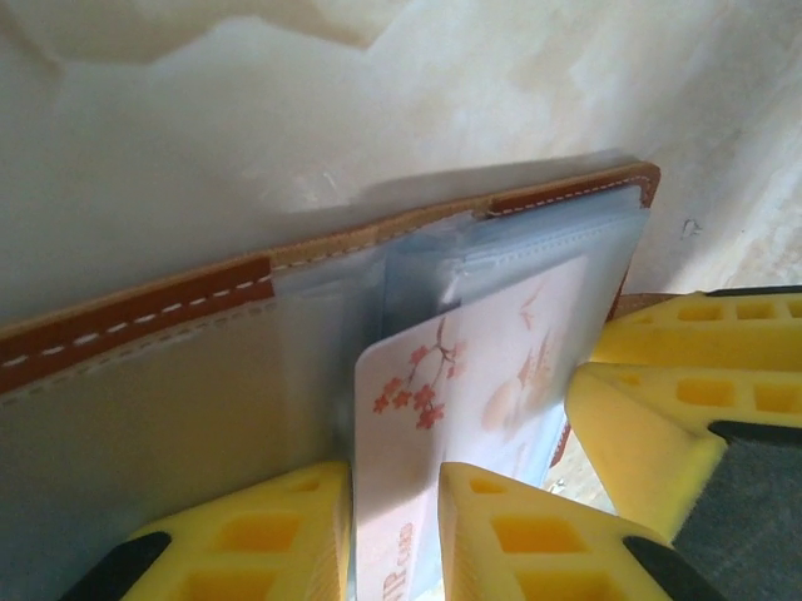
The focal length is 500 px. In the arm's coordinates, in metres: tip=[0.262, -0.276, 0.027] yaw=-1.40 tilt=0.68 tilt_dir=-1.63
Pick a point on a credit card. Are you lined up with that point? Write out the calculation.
Credit card: pixel (468, 357)
Where the gripper would land if lowered vertically: (396, 484)
Error right in the picture ≈ 0.014 m
Error up in the picture ≈ 0.026 m
Picture right, in the arm's axes = (cos(yaw), sin(yaw)) = (cos(-1.40), sin(-1.40)) = (0.170, -0.985)
Picture up, in the arm's axes = (-sin(yaw), cos(yaw)) = (0.985, 0.170)
Move = error right * picture right + error up * picture up = 0.014 * (0.170, -0.985) + 0.026 * (0.985, 0.170) = (0.028, -0.009) m
Target = tip + move = (0.262, -0.276) + (0.028, -0.009) = (0.290, -0.285) m
Length of the move = sqrt(0.028^2 + (-0.009)^2) = 0.029 m
Lined up (within 0.02 m)? 0.029 >= 0.02, so no
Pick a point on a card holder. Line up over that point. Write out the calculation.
Card holder: pixel (139, 311)
Where the gripper would land if lowered vertically: (396, 484)
Error right in the picture ≈ -0.030 m
Error up in the picture ≈ 0.047 m
Picture right, in the arm's axes = (cos(yaw), sin(yaw)) = (cos(-1.40), sin(-1.40)) = (0.170, -0.985)
Picture up, in the arm's axes = (-sin(yaw), cos(yaw)) = (0.985, 0.170)
Move = error right * picture right + error up * picture up = -0.030 * (0.170, -0.985) + 0.047 * (0.985, 0.170) = (0.041, 0.038) m
Target = tip + move = (0.262, -0.276) + (0.041, 0.038) = (0.303, -0.238) m
Length of the move = sqrt(0.041^2 + 0.038^2) = 0.056 m
Lined up already (within 0.02 m)? 0.056 >= 0.02, so no
